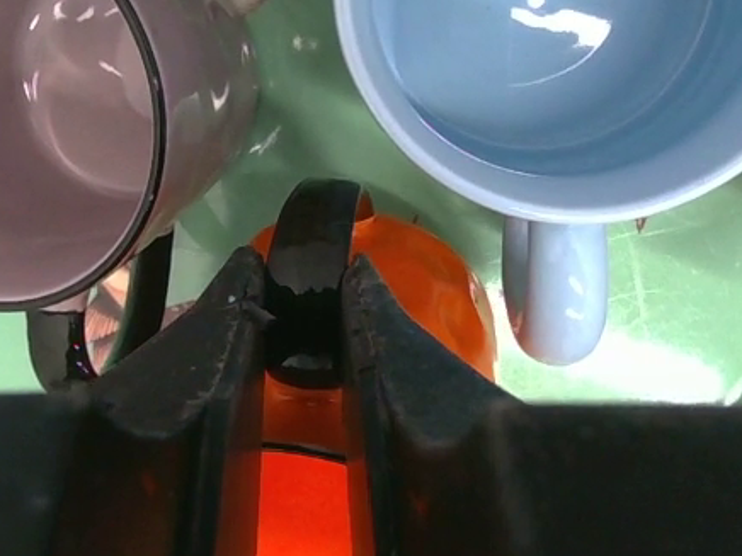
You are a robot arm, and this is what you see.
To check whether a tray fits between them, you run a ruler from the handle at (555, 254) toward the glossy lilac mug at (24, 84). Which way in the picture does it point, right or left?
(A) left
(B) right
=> A
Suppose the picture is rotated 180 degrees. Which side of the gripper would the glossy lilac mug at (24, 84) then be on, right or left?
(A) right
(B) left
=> A
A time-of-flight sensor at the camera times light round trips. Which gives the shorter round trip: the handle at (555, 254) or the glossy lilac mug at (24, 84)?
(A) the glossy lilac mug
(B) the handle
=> B
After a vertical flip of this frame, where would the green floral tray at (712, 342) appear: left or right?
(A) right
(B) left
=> A
